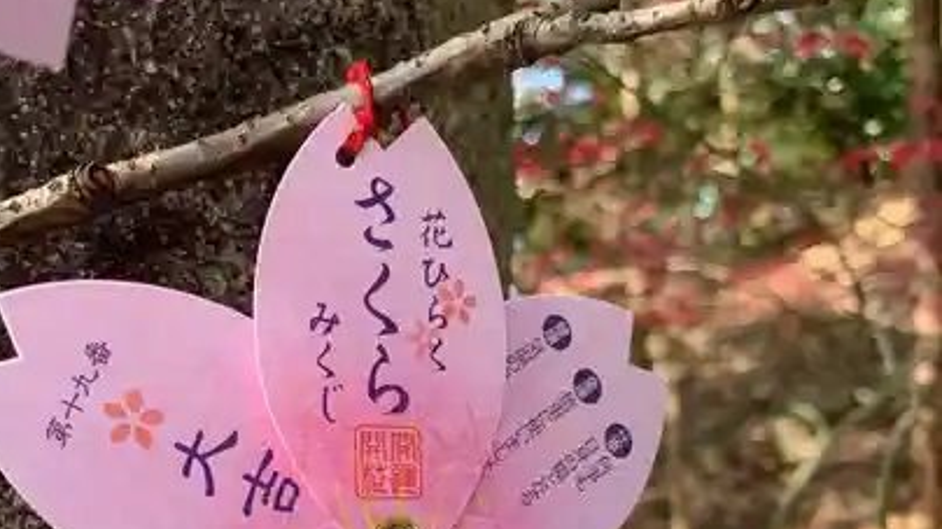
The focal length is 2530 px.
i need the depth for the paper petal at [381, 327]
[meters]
0.369 meters
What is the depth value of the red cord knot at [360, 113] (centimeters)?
36.6 centimeters
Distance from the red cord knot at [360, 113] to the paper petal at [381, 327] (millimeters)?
31 millimeters
